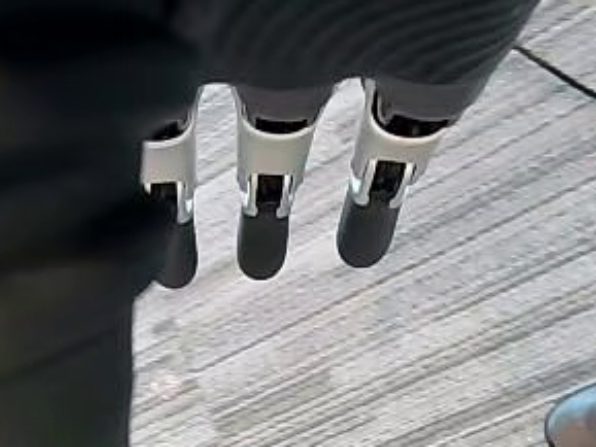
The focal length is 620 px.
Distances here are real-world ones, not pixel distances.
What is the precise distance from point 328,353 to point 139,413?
201mm

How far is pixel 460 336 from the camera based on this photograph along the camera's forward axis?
0.556m

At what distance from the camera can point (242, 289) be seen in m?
0.612

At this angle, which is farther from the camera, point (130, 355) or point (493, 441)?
point (493, 441)

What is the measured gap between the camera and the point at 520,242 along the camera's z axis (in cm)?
56.9

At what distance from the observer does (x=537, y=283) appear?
557 millimetres

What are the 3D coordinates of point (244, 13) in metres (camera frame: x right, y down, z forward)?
(-0.006, -0.024, 0.077)

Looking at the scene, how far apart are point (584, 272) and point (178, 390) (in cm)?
37.3

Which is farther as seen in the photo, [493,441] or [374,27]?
[493,441]

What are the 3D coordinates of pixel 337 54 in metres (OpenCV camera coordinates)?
(0.005, -0.022, 0.090)

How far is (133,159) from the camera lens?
58 millimetres

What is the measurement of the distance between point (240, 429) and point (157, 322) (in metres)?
0.139

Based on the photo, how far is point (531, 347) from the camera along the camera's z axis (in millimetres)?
543

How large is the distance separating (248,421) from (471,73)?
513 mm

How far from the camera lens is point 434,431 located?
0.538 meters

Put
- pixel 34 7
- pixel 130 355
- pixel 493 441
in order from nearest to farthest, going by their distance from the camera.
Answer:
pixel 34 7, pixel 130 355, pixel 493 441

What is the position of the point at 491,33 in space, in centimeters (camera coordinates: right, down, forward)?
(2.6, -2.6, 9.7)

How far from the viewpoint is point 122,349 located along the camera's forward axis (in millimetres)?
63

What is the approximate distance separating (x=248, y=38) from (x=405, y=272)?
1.690 feet

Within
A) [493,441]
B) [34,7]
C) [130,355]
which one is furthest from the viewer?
[493,441]

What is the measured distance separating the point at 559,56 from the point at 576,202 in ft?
0.437

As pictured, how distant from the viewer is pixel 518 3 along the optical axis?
3.68 inches

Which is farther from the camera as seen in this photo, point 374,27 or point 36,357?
point 374,27
